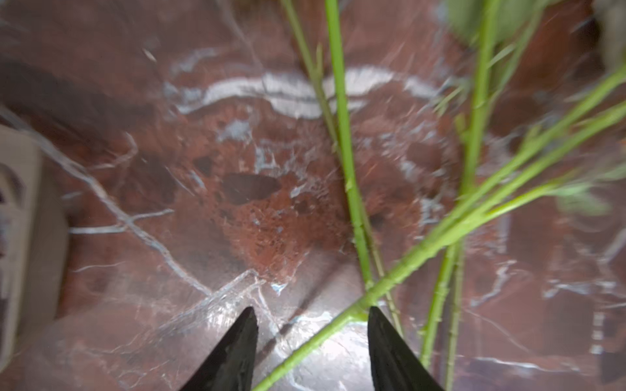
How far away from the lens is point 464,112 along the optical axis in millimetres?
111

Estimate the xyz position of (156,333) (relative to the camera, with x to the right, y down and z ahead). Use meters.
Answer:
(-0.081, 0.067, 0.113)

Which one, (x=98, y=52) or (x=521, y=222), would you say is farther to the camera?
(x=521, y=222)

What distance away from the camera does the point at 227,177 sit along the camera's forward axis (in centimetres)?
10.6

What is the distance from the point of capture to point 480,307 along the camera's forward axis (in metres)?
0.13

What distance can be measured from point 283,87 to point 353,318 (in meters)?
0.12

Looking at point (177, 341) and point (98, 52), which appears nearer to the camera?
point (98, 52)

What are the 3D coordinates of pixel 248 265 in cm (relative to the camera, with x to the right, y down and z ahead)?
(-3.2, 3.4, 11.2)

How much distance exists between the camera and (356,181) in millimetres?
111

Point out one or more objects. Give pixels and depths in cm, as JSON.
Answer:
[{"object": "stem", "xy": [423, 250], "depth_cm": 11.9}]

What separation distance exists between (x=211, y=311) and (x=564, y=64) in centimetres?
21.8

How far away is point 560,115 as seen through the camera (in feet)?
0.38

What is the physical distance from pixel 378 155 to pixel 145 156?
0.11m

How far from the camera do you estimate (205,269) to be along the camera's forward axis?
111mm

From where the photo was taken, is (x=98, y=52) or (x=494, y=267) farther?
(x=494, y=267)

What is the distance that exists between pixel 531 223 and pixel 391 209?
8.3cm

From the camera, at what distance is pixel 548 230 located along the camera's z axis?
12.4 centimetres

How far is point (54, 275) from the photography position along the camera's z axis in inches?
3.90
